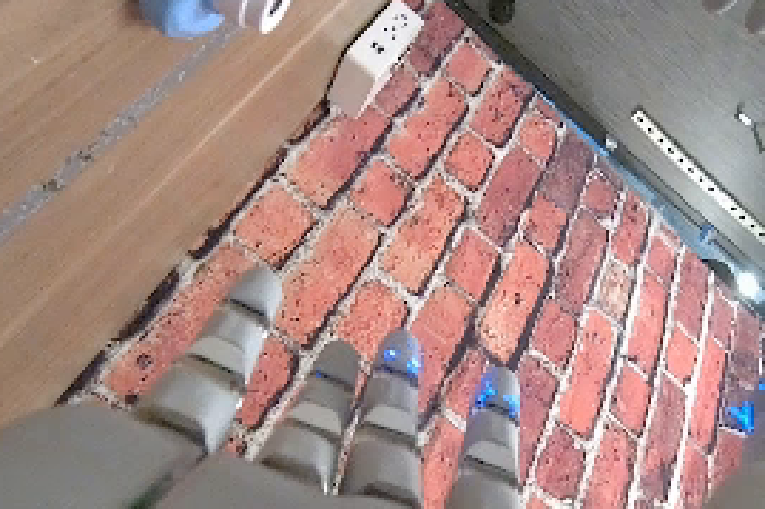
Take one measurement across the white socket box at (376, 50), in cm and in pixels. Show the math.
Physical size ≈ 14.6 cm
Opposite edges: (338, 109), (406, 7)
Size in the image = √((406 - 338)² + (109 - 7)²) = 123 px
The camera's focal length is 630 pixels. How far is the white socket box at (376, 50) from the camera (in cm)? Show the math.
Distance = focal length · physical size / size in the image = 630 · 14.6 / 123 = 74.8 cm
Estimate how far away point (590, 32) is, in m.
1.896
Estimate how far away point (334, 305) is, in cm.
66.5
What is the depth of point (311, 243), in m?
0.683
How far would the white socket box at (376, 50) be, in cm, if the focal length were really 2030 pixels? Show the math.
Distance = focal length · physical size / size in the image = 2030 · 14.6 / 123 = 241.0 cm
